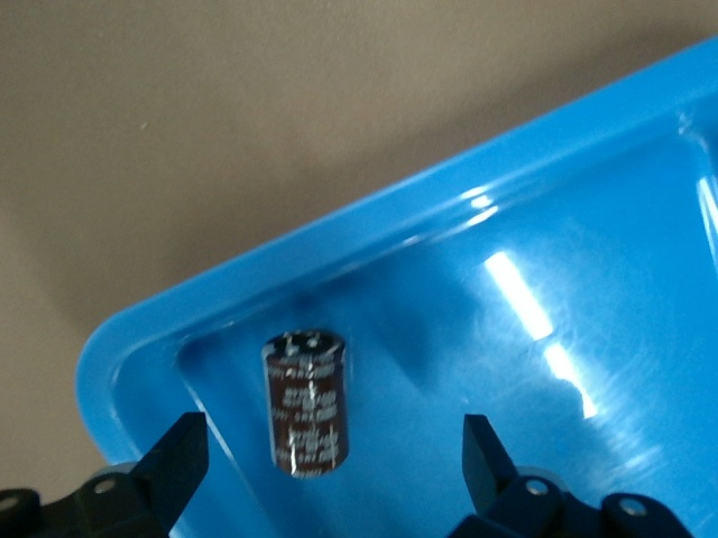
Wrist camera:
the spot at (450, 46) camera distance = 14.6 centimetres.
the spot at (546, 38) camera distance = 14.4 centimetres.
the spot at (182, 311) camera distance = 13.9 centimetres.
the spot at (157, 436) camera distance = 16.4 centimetres.
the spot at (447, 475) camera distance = 18.3 centimetres.
